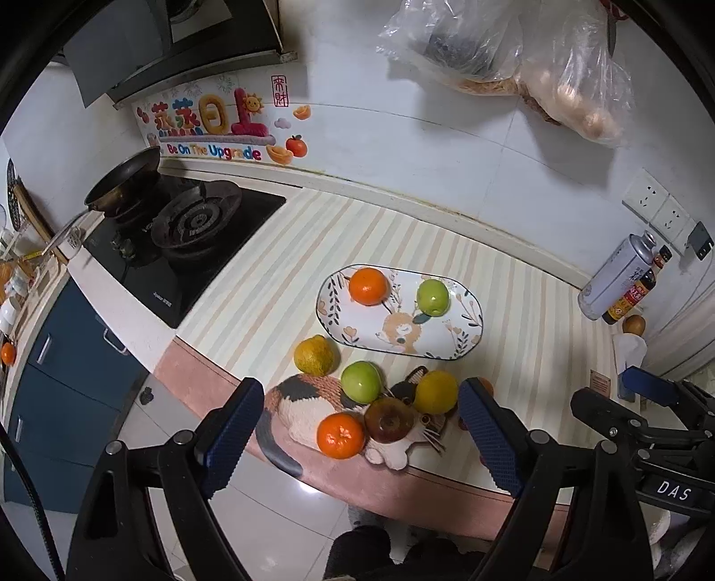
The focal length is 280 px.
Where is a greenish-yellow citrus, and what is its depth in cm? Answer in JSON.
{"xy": [315, 355], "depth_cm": 36.9}
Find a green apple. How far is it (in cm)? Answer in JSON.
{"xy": [361, 381], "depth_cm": 35.6}
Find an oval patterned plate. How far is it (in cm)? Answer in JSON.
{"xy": [447, 344], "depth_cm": 42.7}
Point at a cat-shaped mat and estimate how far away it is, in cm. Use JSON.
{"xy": [309, 402], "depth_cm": 38.5}
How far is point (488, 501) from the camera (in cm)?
29.8
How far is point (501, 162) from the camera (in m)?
0.41
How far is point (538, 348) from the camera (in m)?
0.43
